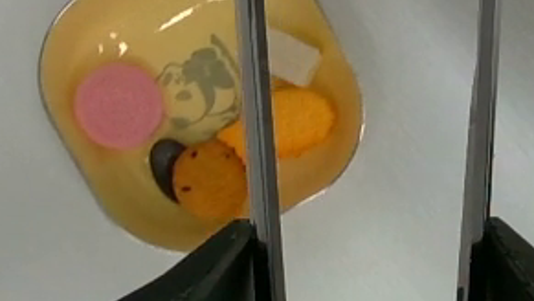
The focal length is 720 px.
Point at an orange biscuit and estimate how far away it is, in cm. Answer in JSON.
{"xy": [208, 171], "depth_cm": 36.7}
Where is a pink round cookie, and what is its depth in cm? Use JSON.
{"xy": [118, 96], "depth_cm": 36.9}
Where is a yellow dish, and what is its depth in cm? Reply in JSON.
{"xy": [158, 15], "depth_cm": 38.0}
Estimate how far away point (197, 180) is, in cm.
36.4
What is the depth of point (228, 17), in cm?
38.7
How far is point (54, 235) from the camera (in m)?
0.38
